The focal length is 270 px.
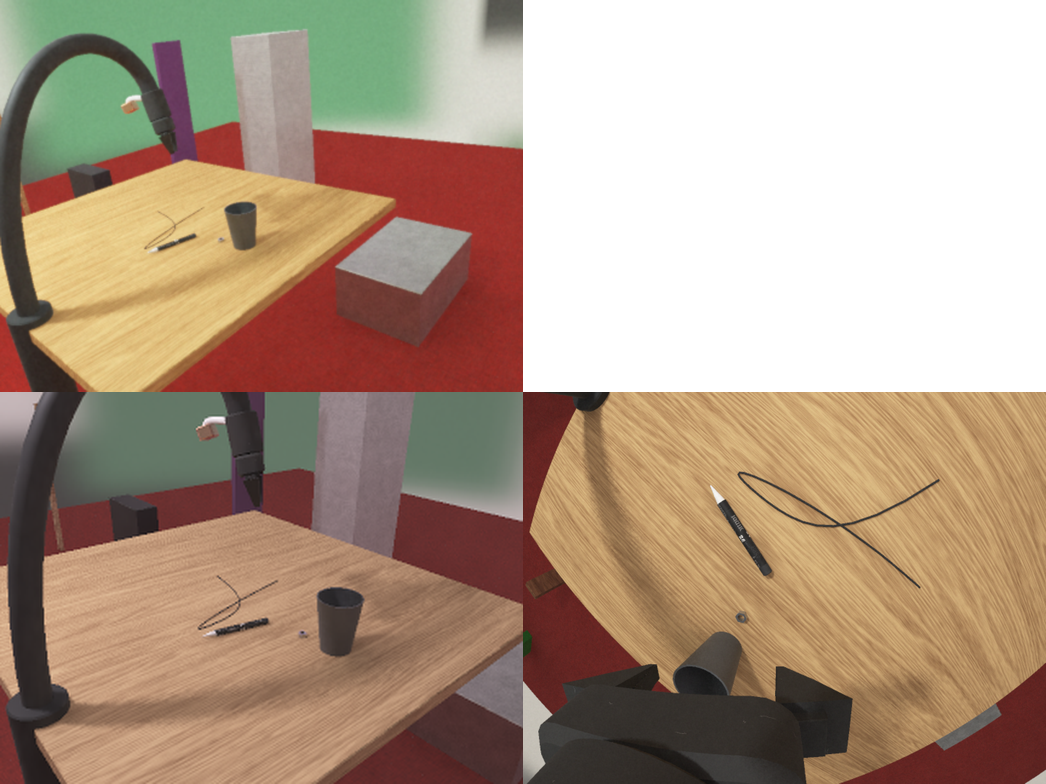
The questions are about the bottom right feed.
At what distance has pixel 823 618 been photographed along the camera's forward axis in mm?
400

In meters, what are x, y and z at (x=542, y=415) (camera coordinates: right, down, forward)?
(-1.839, -1.313, 1.175)

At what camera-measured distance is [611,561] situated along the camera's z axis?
42.2 cm

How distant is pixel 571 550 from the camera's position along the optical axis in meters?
0.43

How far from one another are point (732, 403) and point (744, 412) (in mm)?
24

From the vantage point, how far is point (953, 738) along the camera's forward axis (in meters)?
1.29

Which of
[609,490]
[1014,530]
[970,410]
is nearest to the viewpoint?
[970,410]

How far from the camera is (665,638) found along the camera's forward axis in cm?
46.5

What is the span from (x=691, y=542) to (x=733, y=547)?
0.225ft

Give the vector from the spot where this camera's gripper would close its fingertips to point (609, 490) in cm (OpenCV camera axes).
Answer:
(-25.4, -21.3, 22.6)

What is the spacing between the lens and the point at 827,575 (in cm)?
37.4

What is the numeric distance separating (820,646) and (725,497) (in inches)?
10.40

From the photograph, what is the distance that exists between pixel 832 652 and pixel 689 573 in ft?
0.84

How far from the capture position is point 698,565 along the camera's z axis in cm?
39.8

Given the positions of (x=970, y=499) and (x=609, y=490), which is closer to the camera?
(x=970, y=499)

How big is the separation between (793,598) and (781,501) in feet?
0.46

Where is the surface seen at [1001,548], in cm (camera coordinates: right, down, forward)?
(32.6, -6.0, 31.4)

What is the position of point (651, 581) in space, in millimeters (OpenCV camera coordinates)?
(-226, -12, 423)

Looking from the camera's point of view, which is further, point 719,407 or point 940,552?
point 940,552

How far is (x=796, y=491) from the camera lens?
33.8 cm

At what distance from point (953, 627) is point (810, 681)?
36.6cm

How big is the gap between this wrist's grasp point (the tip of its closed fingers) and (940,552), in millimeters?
335

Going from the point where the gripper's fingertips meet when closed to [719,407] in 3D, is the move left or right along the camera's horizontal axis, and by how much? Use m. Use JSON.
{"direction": "left", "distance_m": 0.049}

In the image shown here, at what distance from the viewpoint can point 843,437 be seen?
30.2cm

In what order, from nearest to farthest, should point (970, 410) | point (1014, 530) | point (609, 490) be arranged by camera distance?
1. point (970, 410)
2. point (1014, 530)
3. point (609, 490)
